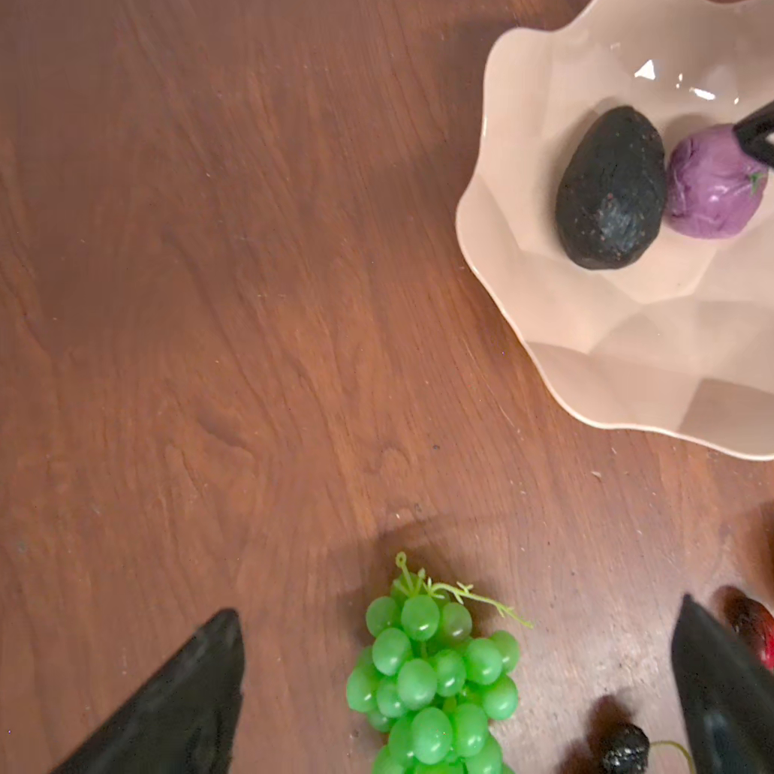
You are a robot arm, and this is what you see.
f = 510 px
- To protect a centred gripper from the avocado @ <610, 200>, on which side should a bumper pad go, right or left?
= right
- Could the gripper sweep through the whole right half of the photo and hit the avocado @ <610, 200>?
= yes
